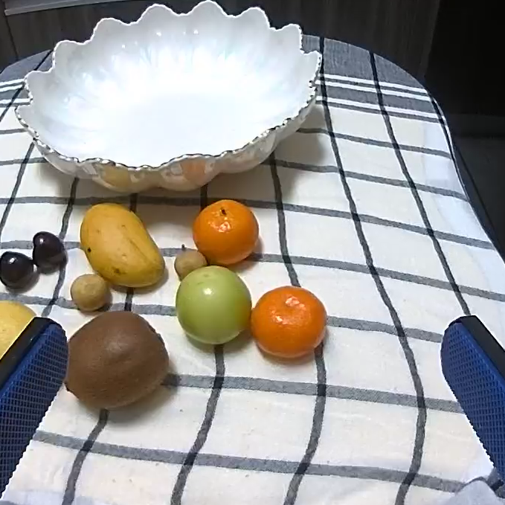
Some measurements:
[request] Does a push to the left in the image carry the green apple away from or toward the kiwi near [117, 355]?
[reply] toward
[request] To get the white scalloped bowl near [170, 100] more centred, should the arm rotate the camera a bit right?
[reply] no
[request] Would the kiwi get closer to the centre if the camera's view shifted left?
[reply] yes
